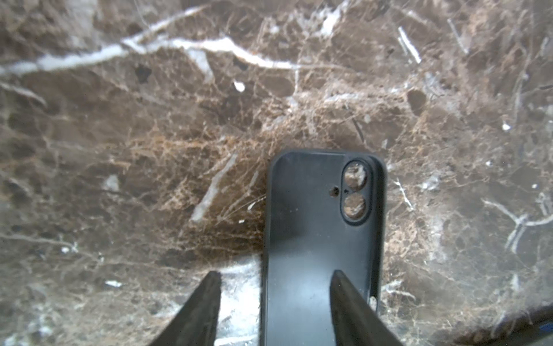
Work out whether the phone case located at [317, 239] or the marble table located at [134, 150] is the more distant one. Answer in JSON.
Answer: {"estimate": "phone case"}
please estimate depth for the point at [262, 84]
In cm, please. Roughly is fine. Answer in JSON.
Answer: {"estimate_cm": 11}
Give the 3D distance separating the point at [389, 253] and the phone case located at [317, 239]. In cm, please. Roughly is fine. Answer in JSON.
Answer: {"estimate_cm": 6}
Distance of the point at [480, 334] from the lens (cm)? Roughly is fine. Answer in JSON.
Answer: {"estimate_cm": 16}
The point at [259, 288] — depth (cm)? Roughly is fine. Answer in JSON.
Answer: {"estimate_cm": 12}
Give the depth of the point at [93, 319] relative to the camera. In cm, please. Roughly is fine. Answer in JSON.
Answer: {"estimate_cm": 10}
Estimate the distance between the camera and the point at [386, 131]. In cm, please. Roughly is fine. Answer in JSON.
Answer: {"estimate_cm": 13}
